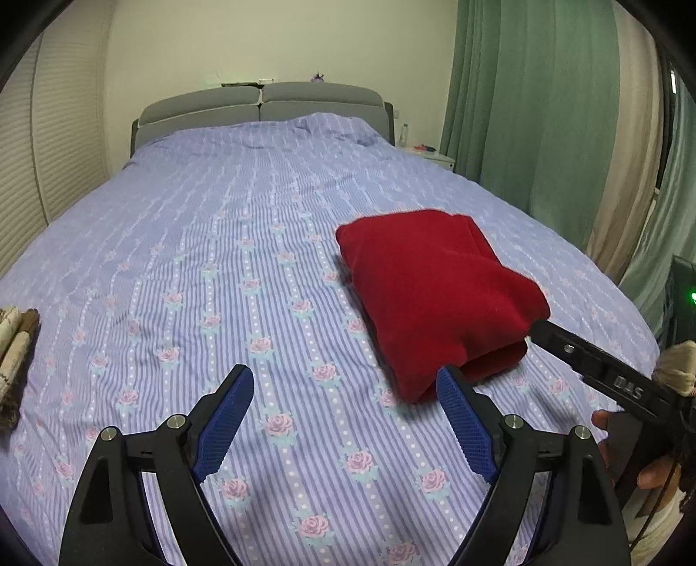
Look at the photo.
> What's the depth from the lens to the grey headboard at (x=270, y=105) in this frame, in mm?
About 1377 millimetres.
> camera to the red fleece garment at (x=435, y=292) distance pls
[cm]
Estimated at 22.0 centimetres.
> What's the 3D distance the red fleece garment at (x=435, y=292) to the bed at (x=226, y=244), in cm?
Somewhere around 29.9 centimetres.
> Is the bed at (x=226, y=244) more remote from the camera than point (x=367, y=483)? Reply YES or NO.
YES
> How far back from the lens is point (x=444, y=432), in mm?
Looks like 211 millimetres.
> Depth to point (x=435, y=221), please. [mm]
298 millimetres or so.
